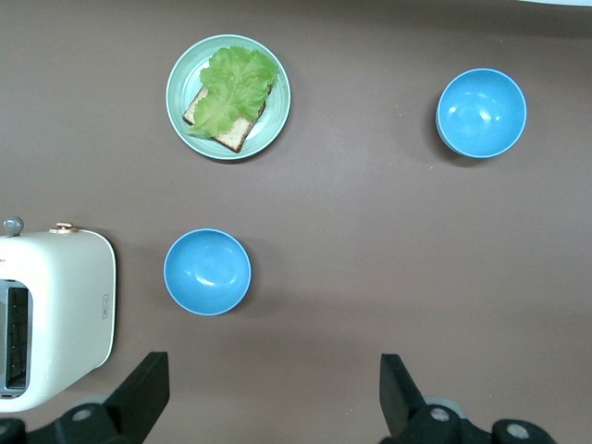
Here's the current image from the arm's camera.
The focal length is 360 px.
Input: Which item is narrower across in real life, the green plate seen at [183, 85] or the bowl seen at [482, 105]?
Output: the bowl
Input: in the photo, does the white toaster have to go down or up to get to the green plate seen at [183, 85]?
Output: up
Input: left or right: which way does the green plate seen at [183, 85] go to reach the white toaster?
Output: left
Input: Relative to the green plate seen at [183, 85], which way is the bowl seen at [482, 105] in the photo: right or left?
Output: right
